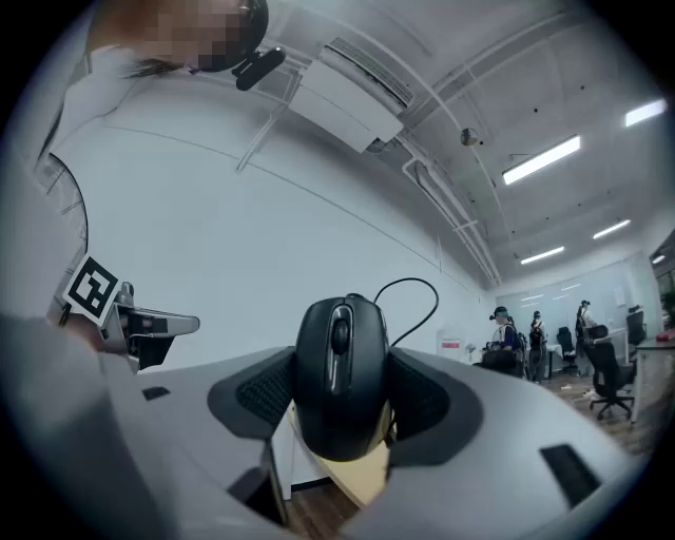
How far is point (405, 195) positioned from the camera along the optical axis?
7.024ft

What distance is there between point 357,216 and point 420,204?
5.407ft

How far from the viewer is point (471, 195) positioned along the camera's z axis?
2.45 m

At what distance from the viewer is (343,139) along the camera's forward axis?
50.90 inches

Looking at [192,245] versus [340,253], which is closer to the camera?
[192,245]

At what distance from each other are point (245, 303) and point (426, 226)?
2.53 m

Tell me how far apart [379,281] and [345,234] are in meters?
0.48

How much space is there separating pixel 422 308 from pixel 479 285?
3493 mm

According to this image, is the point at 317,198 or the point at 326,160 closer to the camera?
the point at 317,198

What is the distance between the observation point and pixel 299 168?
3.827 ft

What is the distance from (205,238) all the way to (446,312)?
2.64m

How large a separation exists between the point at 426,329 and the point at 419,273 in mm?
636

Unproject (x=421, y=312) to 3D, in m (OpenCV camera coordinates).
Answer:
(0.876, 0.458, 1.576)

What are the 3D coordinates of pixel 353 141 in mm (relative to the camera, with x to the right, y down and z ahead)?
(137, -1251, 1307)

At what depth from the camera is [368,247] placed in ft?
4.48

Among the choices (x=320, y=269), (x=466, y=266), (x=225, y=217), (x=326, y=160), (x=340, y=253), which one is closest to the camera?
(x=225, y=217)

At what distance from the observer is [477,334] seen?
8.730 feet

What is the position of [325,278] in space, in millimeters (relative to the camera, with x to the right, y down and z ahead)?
(-95, 59, 1050)

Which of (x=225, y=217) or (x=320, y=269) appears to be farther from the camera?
(x=320, y=269)

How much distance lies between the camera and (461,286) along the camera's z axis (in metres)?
2.55

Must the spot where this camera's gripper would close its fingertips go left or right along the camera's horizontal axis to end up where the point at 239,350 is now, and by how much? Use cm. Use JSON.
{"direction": "left", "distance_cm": 48.4}

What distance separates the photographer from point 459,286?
2.49 metres

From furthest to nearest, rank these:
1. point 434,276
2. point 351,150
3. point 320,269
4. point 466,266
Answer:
1. point 466,266
2. point 434,276
3. point 351,150
4. point 320,269

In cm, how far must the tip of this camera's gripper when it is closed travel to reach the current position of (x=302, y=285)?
87.1

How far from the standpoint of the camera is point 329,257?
1111 millimetres

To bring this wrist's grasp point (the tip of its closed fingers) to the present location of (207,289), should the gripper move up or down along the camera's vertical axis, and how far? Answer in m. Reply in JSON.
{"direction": "down", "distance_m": 0.042}

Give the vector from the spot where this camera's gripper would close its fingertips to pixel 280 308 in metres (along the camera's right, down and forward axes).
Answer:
(-0.323, 0.159, 0.731)
